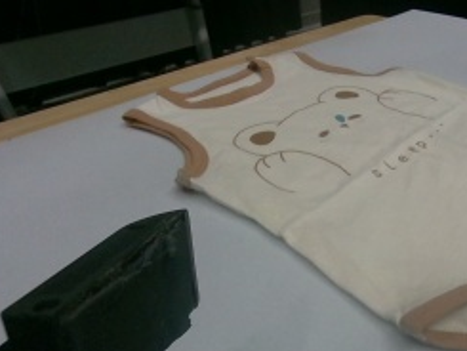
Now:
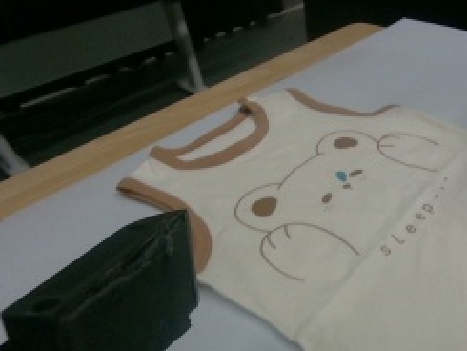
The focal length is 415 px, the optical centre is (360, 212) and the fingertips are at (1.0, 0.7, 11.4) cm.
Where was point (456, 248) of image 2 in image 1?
[446, 175]
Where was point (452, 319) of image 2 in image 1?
[437, 226]
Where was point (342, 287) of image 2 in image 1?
[331, 198]
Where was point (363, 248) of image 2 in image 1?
[355, 171]
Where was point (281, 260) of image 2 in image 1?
[274, 176]
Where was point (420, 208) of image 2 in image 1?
[414, 144]
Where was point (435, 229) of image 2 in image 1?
[427, 160]
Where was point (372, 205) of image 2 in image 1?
[367, 140]
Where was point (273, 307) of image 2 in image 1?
[262, 209]
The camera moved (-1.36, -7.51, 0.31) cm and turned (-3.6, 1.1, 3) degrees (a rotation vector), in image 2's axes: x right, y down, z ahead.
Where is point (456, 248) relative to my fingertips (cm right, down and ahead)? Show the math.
Match in image 1: (446, 175)
Lens distortion: small
Corrected for the turn = (446, 175) rotated by (3.6, -1.1, -3) degrees = (436, 144)
Parallax in y = 144 − 248 = -104 px
Pixels from centre = 144 − 212 = -68 px
Depth = (focal length × move down − pixels from centre × move ahead) ÷ parallax = (415 × (-7.51) − (-68) × 0.31) ÷ (-104) = (-3116.65 − (-21.08)) ÷ (-104) = -3095.57 ÷ (-104) = 29.8 cm
Right of the camera = (x − centre x) × depth ÷ focal length = (456 − 360) × 29.8 ÷ 415 = 6.9 cm
Down from the camera = (y − centre y) × depth ÷ focal length = (248 − 212) × 29.8 ÷ 415 = 2.6 cm
From the fingertips = (right, down, depth) − fingertips = (6.9, 2.6, 29.8) − (1.0, 0.7, 11.4) = (5.9, 1.9, 18.4) cm
Between the fingers? no
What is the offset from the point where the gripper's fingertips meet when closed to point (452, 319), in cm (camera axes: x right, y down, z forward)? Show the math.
Match in image 1: (437, 226)
Lens distortion: small
Corrected for the turn = (437, 226) rotated by (3.6, -1.1, -3) degrees = (429, 196)
Parallax in y = 196 − 319 = -123 px
Pixels from centre = 196 − 212 = -16 px
Depth = (focal length × move down − pixels from centre × move ahead) ÷ parallax = (415 × (-7.51) − (-16) × 0.31) ÷ (-123) = (-3116.65 − (-4.96)) ÷ (-123) = -3111.69 ÷ (-123) = 25.3 cm
Right of the camera = (x − centre x) × depth ÷ focal length = (452 − 360) × 25.3 ÷ 415 = 5.6 cm
Down from the camera = (y − centre y) × depth ÷ focal length = (319 − 212) × 25.3 ÷ 415 = 6.5 cm
From the fingertips = (right, down, depth) − fingertips = (5.6, 6.5, 25.3) − (1.0, 0.7, 11.4) = (4.6, 5.8, 13.9) cm
Between the fingers? no
